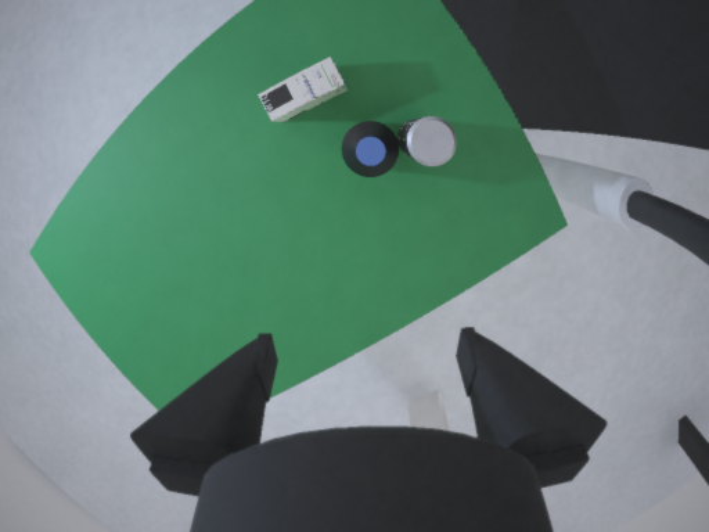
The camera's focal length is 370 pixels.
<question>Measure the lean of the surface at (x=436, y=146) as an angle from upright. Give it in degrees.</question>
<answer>90</answer>
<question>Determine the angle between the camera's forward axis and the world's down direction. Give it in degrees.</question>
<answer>21</answer>
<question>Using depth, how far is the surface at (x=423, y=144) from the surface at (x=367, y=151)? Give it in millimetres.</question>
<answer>58</answer>
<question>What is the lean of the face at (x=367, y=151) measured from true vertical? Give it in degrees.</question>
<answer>90</answer>
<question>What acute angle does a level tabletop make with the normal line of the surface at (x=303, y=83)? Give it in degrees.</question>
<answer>90</answer>
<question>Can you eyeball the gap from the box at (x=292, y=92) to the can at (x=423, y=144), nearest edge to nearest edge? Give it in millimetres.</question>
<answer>88</answer>
